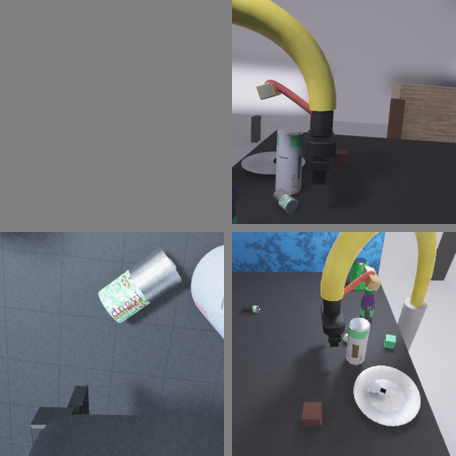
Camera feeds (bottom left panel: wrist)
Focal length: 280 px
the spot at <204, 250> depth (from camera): 18.8 cm
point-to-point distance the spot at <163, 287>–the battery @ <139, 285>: 1.6 cm
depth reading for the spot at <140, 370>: 22.3 cm
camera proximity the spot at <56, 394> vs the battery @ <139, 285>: the battery @ <139, 285>
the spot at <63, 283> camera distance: 20.6 cm
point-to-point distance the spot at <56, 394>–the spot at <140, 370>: 7.4 cm
